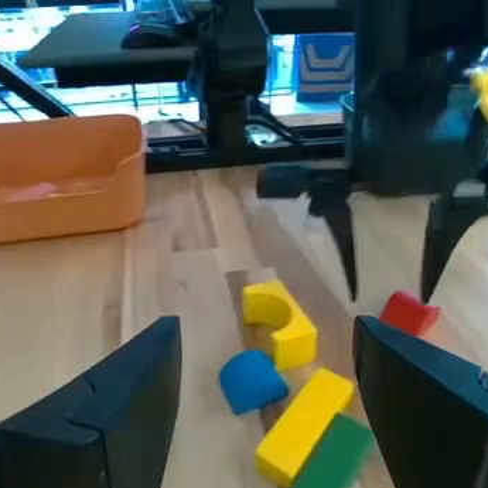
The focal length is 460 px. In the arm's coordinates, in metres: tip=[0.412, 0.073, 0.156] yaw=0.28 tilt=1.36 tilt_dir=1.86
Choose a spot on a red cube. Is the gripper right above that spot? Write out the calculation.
Red cube: at (409, 311)
Where the gripper would land: below the picture
Offset right in the picture: about 0.115 m
Offset up in the picture: about 0.178 m
Picture right, in the arm's axes = (cos(yaw), sin(yaw)) = (cos(0.28), sin(0.28)) = (0.961, 0.276)
Picture up, in the arm's axes = (-sin(yaw), cos(yaw)) = (-0.276, 0.961)
Move = offset right * picture right + offset up * picture up = 0.115 * (0.961, 0.276) + 0.178 * (-0.276, 0.961) = (0.061, 0.203) m
Target = tip + move = (0.412, 0.073) + (0.061, 0.203) = (0.473, 0.276) m
Distance to move = sqrt(0.061^2 + 0.203^2) = 0.212 m
Lined up (within 0.02 m)? 0.212 >= 0.02, so no
